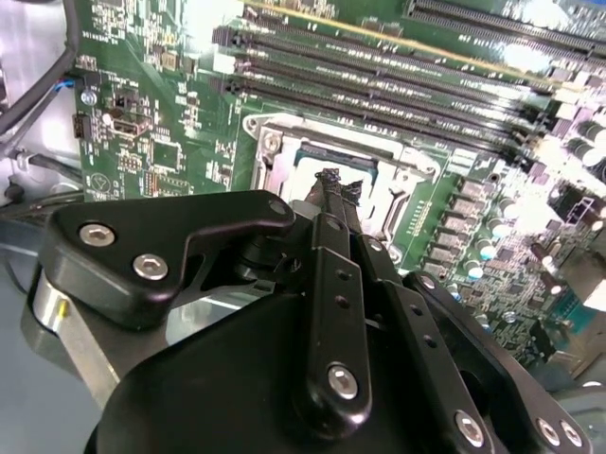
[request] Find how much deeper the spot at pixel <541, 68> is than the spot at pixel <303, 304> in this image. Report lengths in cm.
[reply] 7.4cm
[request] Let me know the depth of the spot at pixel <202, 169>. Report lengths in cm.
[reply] 20.9cm
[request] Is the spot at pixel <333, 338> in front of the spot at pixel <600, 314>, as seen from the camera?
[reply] Yes
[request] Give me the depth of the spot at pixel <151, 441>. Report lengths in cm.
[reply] 4.9cm
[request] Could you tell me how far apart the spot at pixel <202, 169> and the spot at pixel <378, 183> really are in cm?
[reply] 9.6cm
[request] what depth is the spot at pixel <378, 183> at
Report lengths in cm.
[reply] 19.2cm
